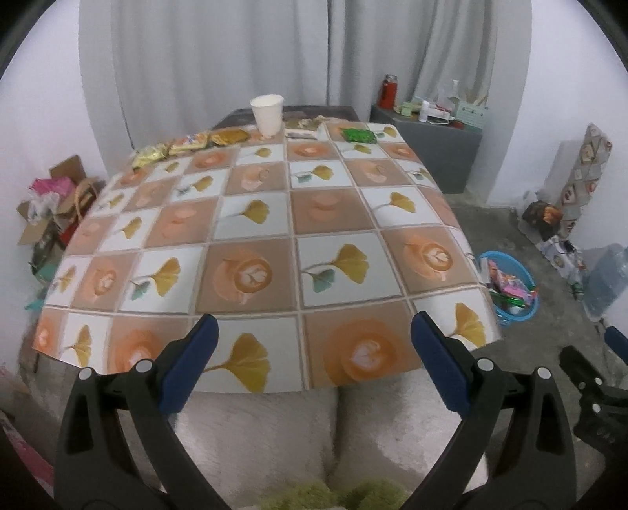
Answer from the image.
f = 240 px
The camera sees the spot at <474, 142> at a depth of 97.1cm.
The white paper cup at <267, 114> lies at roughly 44.9cm from the camera.
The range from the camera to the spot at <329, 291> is 21.8cm.
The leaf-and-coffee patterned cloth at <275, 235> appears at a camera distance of 27.0cm.
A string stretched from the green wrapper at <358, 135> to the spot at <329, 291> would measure 38.4cm.
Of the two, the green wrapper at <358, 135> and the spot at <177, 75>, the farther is the spot at <177, 75>.
